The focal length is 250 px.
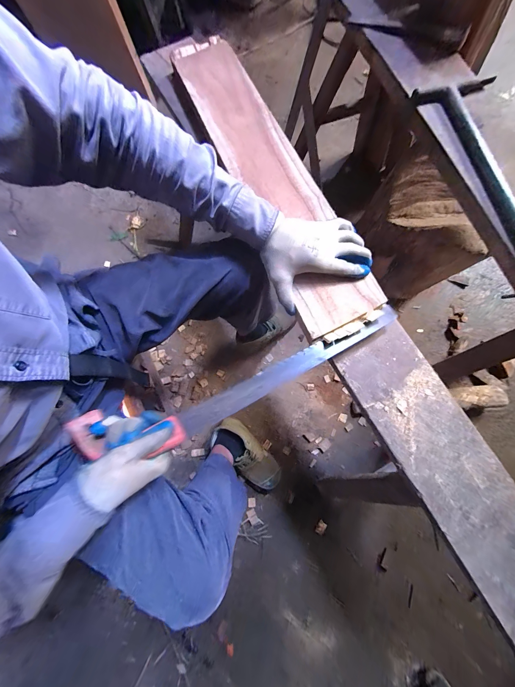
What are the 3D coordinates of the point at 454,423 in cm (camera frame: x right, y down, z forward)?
(30.2, 12.3, 38.5)

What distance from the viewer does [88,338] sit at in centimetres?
38.3

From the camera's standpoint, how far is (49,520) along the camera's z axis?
0.899ft

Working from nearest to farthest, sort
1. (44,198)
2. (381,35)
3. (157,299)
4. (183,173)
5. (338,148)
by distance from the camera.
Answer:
(183,173) → (157,299) → (381,35) → (44,198) → (338,148)

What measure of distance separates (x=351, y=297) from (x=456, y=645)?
0.976 metres

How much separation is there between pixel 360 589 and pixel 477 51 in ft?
4.621

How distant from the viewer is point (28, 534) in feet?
0.900

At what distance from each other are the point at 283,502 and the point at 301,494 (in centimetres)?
5.9

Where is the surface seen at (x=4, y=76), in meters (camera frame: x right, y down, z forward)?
(-0.200, -0.211, 0.199)

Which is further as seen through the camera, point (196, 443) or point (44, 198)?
point (44, 198)

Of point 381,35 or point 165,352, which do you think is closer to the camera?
point 381,35

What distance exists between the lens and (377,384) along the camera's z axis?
399mm

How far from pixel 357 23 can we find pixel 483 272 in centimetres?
86.8

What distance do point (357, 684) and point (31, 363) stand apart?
1.115 m

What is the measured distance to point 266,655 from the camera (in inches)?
26.95

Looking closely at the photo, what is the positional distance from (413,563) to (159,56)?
1432 millimetres

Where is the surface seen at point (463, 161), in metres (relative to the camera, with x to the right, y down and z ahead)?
(0.398, -0.352, 0.486)

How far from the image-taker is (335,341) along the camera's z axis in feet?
1.259

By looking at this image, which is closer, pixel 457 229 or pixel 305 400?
pixel 457 229

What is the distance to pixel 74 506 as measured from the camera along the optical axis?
0.274 metres

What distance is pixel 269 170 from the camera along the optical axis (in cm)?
44.8

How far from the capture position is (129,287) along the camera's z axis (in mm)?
425

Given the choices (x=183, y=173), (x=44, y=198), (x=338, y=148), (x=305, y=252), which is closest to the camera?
(x=183, y=173)
